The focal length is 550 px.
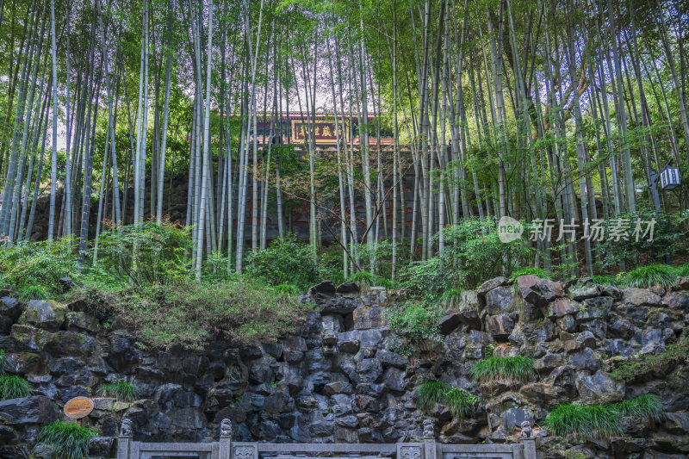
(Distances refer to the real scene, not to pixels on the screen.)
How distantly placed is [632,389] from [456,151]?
13.0ft

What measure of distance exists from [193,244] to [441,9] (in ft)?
15.0

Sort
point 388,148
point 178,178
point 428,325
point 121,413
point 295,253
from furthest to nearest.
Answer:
point 178,178
point 388,148
point 295,253
point 428,325
point 121,413

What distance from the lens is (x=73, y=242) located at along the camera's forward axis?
952cm

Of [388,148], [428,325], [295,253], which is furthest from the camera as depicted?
[388,148]

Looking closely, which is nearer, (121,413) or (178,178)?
(121,413)

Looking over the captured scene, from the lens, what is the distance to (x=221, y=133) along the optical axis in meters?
10.1

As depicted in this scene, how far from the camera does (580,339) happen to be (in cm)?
575

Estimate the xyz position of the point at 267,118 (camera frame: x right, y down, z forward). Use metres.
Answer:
(-1.92, -2.76, 13.76)

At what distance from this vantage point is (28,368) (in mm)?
5254

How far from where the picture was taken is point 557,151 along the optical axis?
7.16m

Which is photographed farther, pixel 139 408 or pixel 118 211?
pixel 118 211

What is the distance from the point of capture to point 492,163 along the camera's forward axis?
7.30 m

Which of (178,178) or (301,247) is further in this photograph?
(178,178)

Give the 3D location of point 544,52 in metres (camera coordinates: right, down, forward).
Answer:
(3.08, -2.72, 8.52)

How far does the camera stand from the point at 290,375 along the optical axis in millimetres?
6789

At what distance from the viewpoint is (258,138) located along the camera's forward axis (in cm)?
1380

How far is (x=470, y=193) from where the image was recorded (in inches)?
356

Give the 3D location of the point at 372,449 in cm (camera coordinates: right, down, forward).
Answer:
(23, 182, 456)

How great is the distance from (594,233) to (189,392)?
556cm

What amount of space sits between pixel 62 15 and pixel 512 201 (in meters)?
7.44

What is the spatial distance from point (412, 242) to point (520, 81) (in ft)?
8.95

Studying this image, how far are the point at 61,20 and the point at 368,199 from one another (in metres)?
5.66
